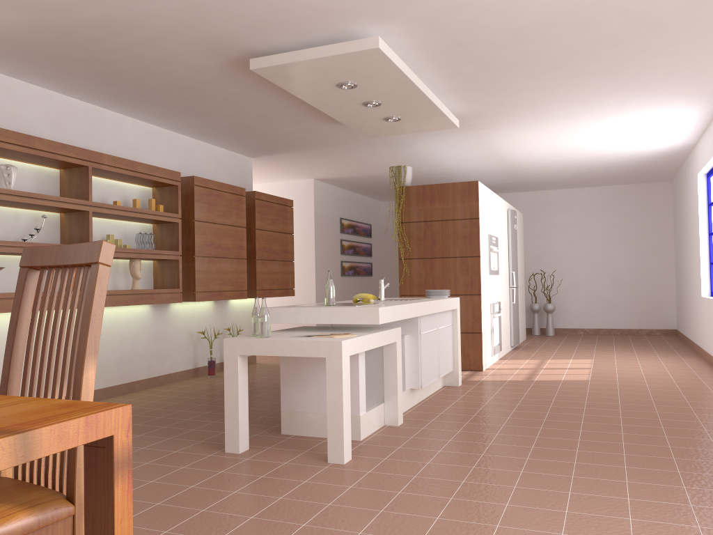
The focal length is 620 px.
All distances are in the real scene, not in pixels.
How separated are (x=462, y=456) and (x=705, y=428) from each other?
1676 millimetres

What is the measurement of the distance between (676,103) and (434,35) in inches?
113

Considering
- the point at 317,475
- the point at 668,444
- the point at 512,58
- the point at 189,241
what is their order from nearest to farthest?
the point at 317,475 < the point at 668,444 < the point at 512,58 < the point at 189,241

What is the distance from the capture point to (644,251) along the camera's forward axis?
33.4 ft

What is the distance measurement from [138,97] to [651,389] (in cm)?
492

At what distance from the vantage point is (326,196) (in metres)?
9.53

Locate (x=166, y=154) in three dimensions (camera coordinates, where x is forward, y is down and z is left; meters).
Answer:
(6.07, -1.11, 1.87)

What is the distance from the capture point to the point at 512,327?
8.30 meters

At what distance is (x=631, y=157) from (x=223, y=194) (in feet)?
17.1

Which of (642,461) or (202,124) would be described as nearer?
(642,461)

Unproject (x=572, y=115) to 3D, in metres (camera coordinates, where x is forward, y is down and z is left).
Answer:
(5.88, -1.44, -2.06)

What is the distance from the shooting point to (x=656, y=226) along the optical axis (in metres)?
10.1

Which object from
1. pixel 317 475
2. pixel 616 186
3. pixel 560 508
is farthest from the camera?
pixel 616 186

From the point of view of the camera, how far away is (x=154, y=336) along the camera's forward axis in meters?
5.85

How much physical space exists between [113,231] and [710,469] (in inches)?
182

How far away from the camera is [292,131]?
247 inches

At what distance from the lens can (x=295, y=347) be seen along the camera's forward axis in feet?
11.0

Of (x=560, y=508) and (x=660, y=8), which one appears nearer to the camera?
(x=560, y=508)

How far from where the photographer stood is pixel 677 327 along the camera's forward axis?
9.93 meters

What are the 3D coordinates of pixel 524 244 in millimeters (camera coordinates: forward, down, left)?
(10893, -399, -2966)

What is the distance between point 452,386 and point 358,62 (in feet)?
9.86

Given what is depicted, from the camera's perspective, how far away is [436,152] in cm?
745

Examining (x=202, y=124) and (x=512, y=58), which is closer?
(x=512, y=58)
